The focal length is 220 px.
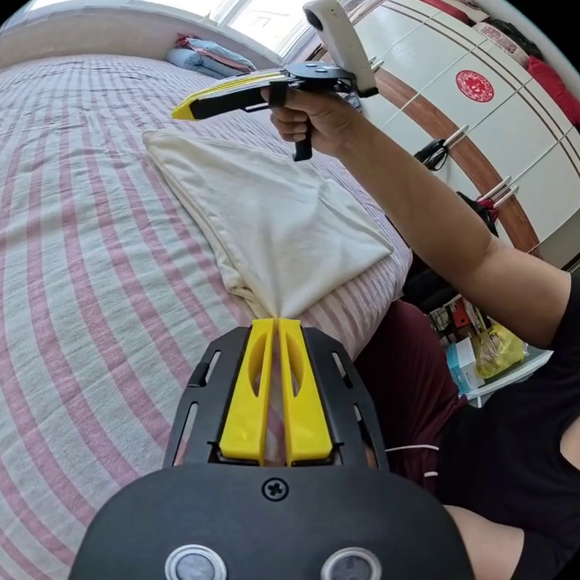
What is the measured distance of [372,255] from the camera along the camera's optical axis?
23.57 inches

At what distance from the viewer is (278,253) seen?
0.351 meters

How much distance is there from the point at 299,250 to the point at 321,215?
201mm

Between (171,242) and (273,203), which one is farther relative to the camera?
(273,203)

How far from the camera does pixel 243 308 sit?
0.260m

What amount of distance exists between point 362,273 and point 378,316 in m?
0.109

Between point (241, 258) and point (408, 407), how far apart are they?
660 millimetres

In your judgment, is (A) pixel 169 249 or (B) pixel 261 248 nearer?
(A) pixel 169 249

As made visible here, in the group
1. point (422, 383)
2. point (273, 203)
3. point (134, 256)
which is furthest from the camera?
point (422, 383)

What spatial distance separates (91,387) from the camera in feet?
0.377

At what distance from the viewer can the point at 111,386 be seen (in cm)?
12.8

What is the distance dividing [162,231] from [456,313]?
3.004m

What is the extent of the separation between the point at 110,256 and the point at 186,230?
0.110m

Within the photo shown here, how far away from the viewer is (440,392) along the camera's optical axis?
1.928ft

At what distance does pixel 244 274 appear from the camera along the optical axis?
0.272 metres

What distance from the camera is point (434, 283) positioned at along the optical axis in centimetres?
204.1

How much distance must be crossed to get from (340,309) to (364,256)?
0.805ft

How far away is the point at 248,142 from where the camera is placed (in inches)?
25.35

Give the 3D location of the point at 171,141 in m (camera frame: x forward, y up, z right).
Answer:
(0.328, 0.288, -0.211)

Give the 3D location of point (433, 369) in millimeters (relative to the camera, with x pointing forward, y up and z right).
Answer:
(625, -247, 486)

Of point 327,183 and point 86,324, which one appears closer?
point 86,324

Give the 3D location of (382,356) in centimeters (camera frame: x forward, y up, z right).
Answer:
(67.5, -20.9, 31.1)

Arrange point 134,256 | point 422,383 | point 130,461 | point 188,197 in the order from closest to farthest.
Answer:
point 130,461
point 134,256
point 188,197
point 422,383
